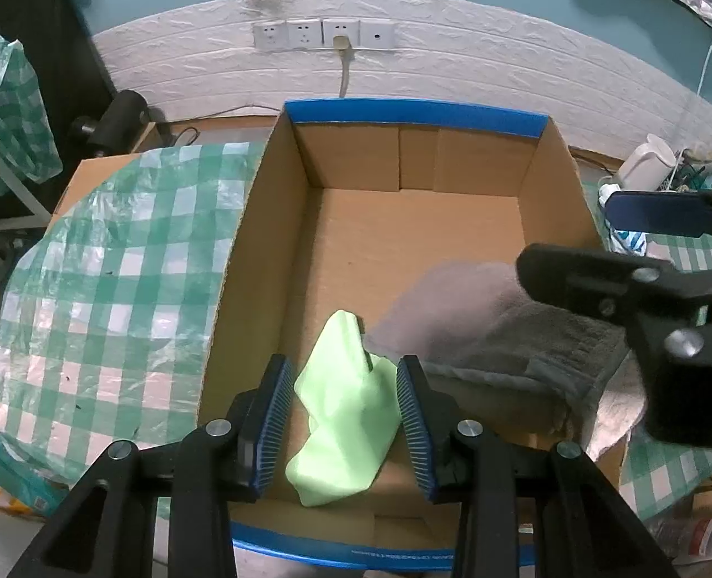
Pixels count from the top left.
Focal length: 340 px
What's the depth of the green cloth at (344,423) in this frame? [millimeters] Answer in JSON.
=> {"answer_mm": 235}
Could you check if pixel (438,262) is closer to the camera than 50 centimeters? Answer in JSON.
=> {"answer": true}
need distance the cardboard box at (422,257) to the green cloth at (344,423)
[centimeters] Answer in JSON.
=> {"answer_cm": 16.1}
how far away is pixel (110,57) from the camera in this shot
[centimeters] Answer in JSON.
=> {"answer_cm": 61.0}
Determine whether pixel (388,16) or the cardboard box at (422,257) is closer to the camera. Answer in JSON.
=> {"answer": "cardboard box at (422,257)"}
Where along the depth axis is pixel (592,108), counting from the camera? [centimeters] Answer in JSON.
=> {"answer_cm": 69.5}
